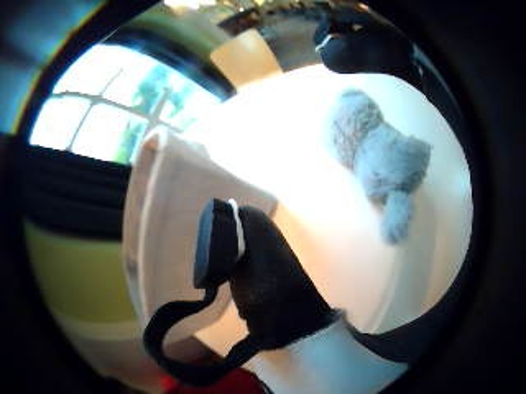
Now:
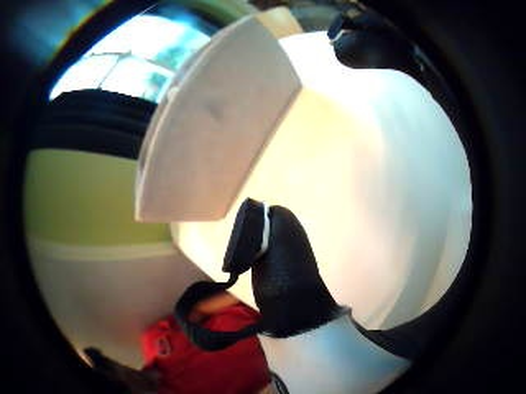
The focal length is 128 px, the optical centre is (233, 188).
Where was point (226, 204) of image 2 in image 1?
[211, 313]
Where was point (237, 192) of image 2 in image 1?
[219, 305]
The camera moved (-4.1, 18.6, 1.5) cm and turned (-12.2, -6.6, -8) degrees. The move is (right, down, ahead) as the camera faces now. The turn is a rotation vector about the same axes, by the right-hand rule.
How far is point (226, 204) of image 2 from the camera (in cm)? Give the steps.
Same point in image 1: (211, 313)
Lens distortion: too large to triangulate
Depth by eye ≈ 24.1 cm
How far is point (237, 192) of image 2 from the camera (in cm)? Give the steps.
Same point in image 1: (219, 305)
Lens distortion: too large to triangulate
Depth by eye ≈ 24.2 cm
